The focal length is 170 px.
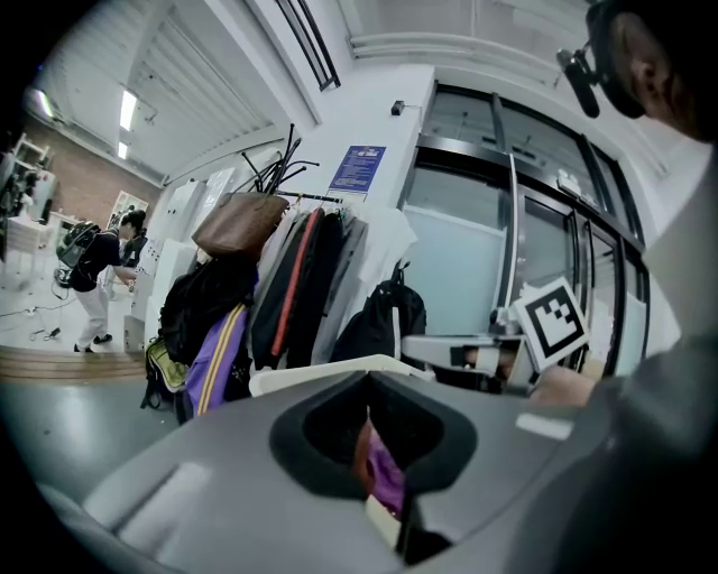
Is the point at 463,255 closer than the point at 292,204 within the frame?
No

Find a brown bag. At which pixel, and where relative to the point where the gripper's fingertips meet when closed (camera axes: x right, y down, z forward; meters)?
[238, 223], offset (-0.447, -0.274, 0.382)

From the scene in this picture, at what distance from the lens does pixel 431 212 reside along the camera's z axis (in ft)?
4.183

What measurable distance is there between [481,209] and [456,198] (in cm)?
24.3

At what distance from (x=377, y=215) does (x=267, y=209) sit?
519 mm

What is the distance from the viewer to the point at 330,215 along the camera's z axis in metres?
0.722

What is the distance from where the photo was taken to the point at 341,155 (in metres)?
1.119

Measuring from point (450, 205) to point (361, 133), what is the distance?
38.08 inches

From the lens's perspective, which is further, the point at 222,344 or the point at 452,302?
the point at 452,302

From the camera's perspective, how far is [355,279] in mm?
661

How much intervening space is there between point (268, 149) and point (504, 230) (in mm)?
1750

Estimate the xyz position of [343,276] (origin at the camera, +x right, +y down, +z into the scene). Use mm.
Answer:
(-77, -39, 641)

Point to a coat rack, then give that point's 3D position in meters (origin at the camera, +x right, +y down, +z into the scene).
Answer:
[277, 172], at (-0.400, -0.533, 0.646)

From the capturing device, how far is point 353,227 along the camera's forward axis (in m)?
0.735

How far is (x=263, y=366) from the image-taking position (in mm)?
579

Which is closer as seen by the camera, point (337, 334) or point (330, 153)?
point (337, 334)

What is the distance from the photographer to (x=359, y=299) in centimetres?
71.2

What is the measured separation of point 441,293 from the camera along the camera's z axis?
1.167 meters

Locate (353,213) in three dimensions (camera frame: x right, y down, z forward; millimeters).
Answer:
(-53, -385, 846)
